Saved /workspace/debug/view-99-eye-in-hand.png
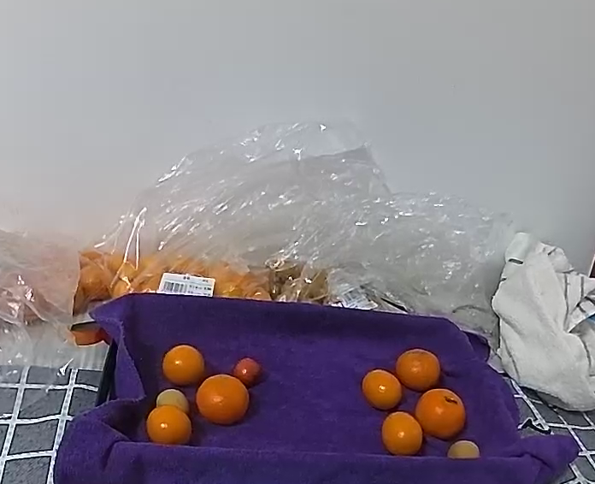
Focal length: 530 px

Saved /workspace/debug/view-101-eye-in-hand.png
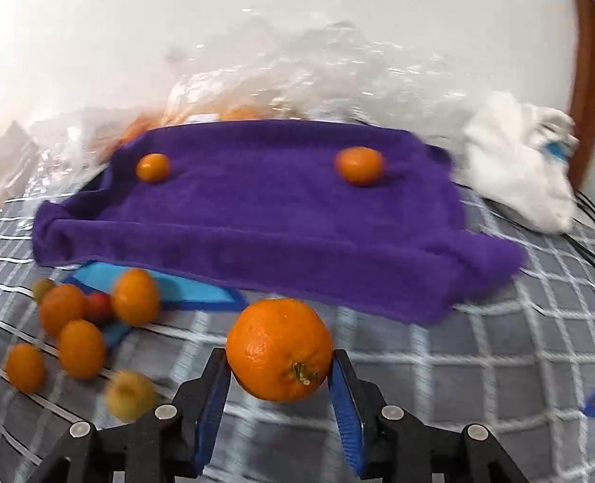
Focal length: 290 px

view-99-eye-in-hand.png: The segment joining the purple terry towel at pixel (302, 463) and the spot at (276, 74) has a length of four hundred twenty-nine millimetres.
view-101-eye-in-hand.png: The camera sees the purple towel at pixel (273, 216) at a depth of two hundred thirty-one millimetres.
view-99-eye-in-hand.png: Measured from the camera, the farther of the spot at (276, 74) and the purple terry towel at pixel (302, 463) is the spot at (276, 74).
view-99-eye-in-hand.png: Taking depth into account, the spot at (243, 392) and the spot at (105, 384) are one hundred five millimetres apart.
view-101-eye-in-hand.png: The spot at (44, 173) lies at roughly three hundred seventeen millimetres from the camera.
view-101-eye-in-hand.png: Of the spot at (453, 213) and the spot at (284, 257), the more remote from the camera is the spot at (453, 213).
